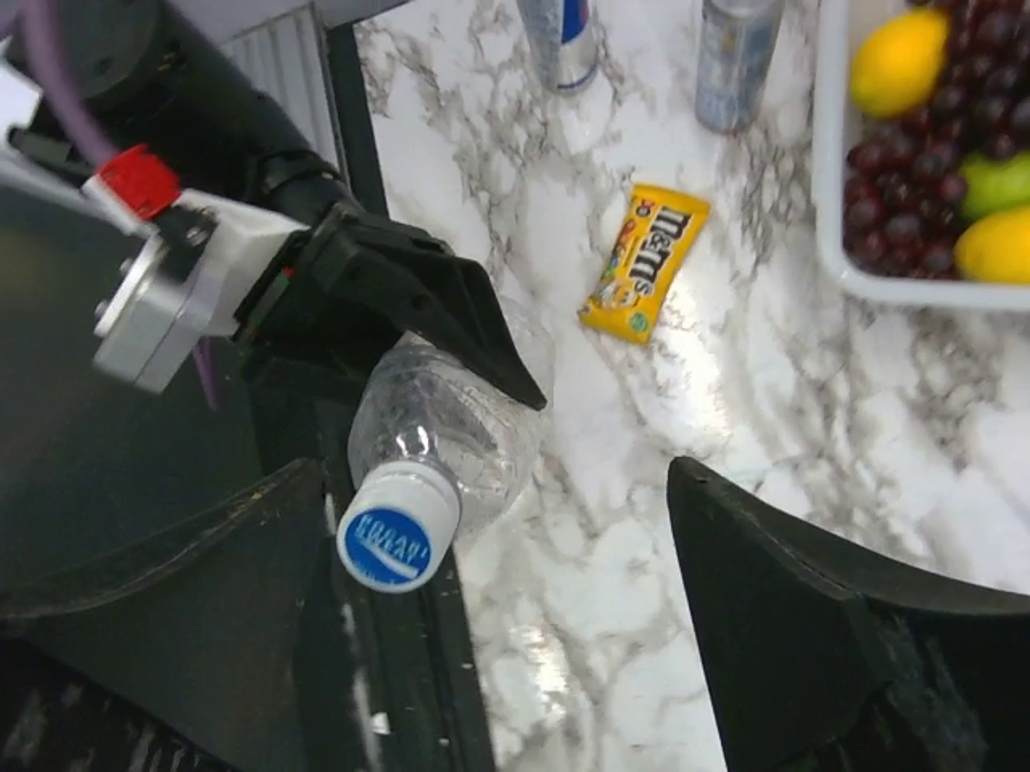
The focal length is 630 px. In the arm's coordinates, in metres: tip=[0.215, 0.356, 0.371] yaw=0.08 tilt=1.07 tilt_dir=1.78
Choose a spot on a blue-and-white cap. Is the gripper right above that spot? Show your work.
Blue-and-white cap: at (396, 536)
Where the gripper would land: (616, 498)
Offset right in the picture ≈ -0.030 m
Offset up in the picture ≈ -0.015 m
Picture right, in the arm's axes = (cos(yaw), sin(yaw)) = (cos(0.08), sin(0.08)) = (0.997, 0.080)
Picture up, in the arm's axes = (-sin(yaw), cos(yaw)) = (-0.080, 0.997)
Move = offset right × picture right + offset up × picture up = -0.030 × (0.997, 0.080) + (-0.015) × (-0.080, 0.997) = (-0.029, -0.017) m
New position = tip + move = (0.215, 0.356) + (-0.029, -0.017) = (0.186, 0.339) m
Length of the move = √((-0.029)² + (-0.017)²) = 0.034 m
Lined up (within 0.02 m)? 0.034 ≥ 0.02, so no
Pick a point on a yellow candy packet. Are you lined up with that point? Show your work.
Yellow candy packet: at (642, 266)
Where the gripper would land: (616, 498)
Offset right in the picture ≈ 0.029 m
Offset up in the picture ≈ 0.178 m
Picture right, in the arm's axes = (cos(yaw), sin(yaw)) = (cos(0.08), sin(0.08)) = (0.997, 0.080)
Picture up, in the arm's axes = (-sin(yaw), cos(yaw)) = (-0.080, 0.997)
Move = offset right × picture right + offset up × picture up = 0.029 × (0.997, 0.080) + 0.178 × (-0.080, 0.997) = (0.015, 0.180) m
New position = tip + move = (0.215, 0.356) + (0.015, 0.180) = (0.230, 0.536) m
Length of the move = √(0.015² + 0.180²) = 0.181 m
Lined up (within 0.02 m)? 0.181 ≥ 0.02, so no
